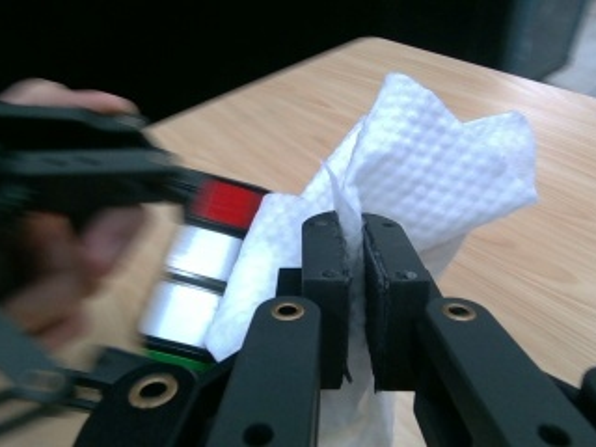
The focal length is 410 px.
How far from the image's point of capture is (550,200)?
0.306 meters

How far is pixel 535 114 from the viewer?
15.62 inches

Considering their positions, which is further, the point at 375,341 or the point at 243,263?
the point at 243,263

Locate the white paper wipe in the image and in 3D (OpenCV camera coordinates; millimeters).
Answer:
(444, 159), at (41, -18, 111)

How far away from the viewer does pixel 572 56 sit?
1863mm

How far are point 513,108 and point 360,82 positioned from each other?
0.177 metres

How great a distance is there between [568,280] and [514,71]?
1442mm

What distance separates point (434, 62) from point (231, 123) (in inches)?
10.83

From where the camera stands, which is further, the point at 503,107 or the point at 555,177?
the point at 503,107

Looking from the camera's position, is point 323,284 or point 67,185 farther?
point 67,185

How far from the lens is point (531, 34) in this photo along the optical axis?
4.613ft

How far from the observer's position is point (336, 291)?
0.245 ft

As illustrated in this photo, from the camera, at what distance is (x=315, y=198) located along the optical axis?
0.379 feet

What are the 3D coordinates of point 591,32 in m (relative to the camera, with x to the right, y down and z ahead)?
(1.547, -1.008, 2.050)

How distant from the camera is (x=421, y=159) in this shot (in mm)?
110

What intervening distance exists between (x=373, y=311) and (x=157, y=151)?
0.101 m

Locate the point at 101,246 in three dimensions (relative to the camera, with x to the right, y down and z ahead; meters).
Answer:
(-0.069, 0.008, 0.145)

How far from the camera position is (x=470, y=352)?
0.059 meters
